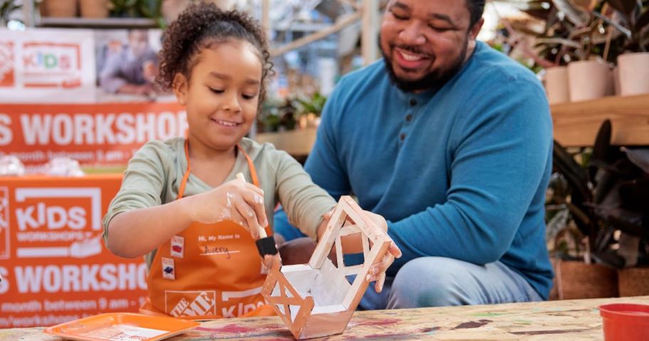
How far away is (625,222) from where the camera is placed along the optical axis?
263cm

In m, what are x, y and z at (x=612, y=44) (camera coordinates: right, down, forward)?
(1.29, -0.56, 3.13)

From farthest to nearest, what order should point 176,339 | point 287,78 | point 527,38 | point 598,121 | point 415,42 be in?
point 287,78, point 527,38, point 598,121, point 415,42, point 176,339

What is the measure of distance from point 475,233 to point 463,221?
0.04 meters

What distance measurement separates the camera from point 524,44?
11.6 ft

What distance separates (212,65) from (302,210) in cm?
44

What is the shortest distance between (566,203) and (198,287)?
6.45 ft

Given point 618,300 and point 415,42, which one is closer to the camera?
point 618,300

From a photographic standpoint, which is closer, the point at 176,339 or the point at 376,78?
the point at 176,339

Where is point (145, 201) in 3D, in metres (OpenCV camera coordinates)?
(-0.40, 0.07, 1.56)

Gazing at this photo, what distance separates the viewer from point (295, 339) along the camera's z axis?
3.96 feet

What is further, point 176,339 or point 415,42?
point 415,42

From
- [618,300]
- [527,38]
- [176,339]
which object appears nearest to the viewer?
[176,339]

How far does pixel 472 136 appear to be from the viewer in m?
1.93

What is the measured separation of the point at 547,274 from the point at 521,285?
16 cm

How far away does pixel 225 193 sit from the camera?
1.26 meters

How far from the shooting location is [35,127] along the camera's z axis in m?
3.24

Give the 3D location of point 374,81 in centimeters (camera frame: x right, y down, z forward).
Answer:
(17, -30, 234)

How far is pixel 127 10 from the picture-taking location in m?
3.96

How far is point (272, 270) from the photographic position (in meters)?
1.12

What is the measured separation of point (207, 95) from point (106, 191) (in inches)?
55.2

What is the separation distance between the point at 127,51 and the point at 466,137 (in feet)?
6.50

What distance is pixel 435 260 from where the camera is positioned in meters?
1.74
